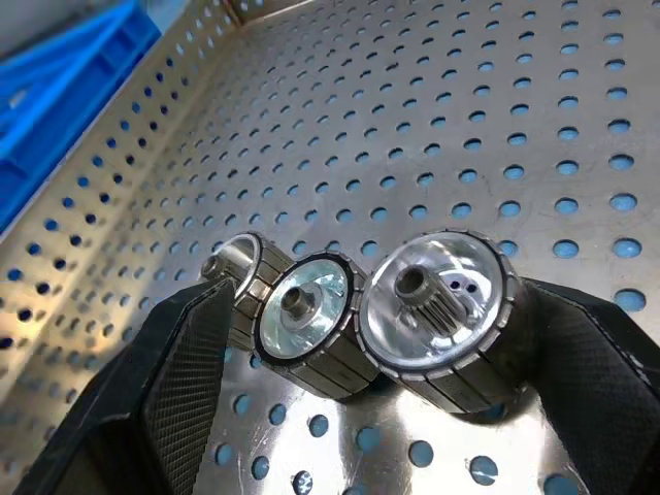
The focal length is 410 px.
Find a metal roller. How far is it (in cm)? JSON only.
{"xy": [303, 330], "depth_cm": 11.3}
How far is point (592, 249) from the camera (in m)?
0.111
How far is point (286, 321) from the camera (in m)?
0.119
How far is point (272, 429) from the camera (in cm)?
12.9
